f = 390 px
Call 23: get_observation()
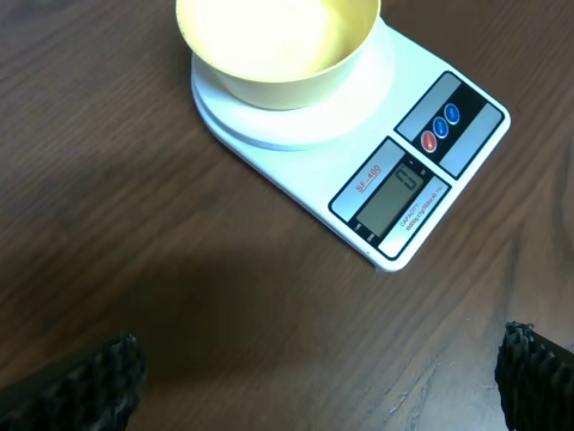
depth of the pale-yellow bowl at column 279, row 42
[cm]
26.5 centimeters
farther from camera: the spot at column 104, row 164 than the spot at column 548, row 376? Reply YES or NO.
YES
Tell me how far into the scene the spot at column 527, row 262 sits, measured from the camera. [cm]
24.4 centimeters
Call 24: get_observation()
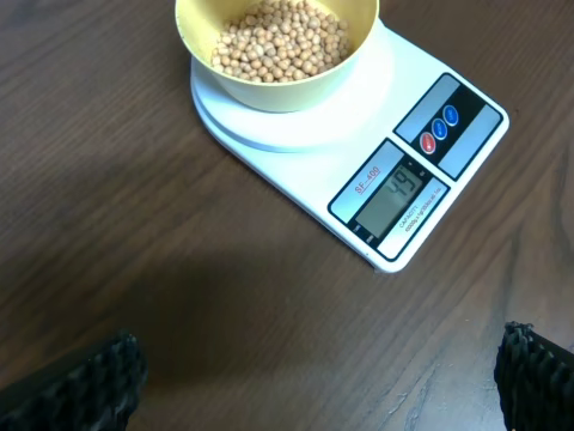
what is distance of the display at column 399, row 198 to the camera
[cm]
24.8 centimeters
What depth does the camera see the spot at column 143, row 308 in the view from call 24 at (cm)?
25.4 centimeters
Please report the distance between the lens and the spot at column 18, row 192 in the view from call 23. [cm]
29.2 centimeters
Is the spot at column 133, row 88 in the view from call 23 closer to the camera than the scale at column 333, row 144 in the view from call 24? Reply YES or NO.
NO
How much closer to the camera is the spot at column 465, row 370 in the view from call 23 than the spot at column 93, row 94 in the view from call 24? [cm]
9.1 centimeters
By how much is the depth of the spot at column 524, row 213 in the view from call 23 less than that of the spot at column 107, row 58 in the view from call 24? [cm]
7.3 centimeters
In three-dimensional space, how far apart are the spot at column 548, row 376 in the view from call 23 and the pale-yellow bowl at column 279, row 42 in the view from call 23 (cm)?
24.9 centimeters
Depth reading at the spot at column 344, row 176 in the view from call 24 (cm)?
25.2 centimeters
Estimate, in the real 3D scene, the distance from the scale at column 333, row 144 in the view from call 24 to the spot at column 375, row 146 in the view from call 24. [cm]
3.0 centimeters
